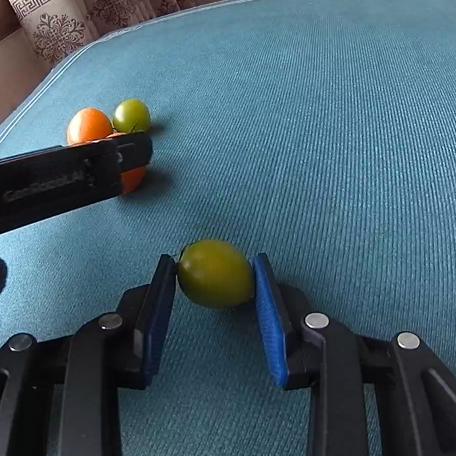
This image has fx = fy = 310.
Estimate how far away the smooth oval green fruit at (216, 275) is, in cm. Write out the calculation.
Physical size ≈ 2.6 cm
Edge pixels: (216, 239), (216, 308)
Size in pixels = 308 − 239 = 69 px
Distance from the camera = focal length × physical size / size in pixels = 310 × 2.6 / 69 = 11.7 cm
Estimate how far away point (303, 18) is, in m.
0.31
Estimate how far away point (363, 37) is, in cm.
24.5
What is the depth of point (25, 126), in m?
0.33
